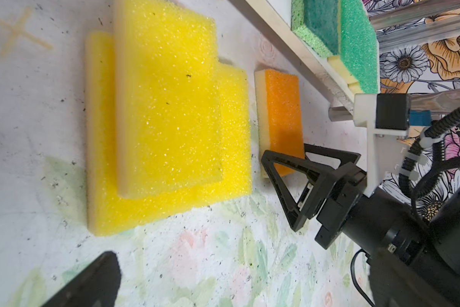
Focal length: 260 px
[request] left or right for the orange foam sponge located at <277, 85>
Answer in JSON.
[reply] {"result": "right"}
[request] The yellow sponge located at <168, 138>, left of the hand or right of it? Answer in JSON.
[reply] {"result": "left"}
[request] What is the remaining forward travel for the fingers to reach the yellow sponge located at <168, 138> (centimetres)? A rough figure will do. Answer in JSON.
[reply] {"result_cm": 8}
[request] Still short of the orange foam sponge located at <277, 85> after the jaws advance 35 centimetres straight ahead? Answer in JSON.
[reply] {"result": false}
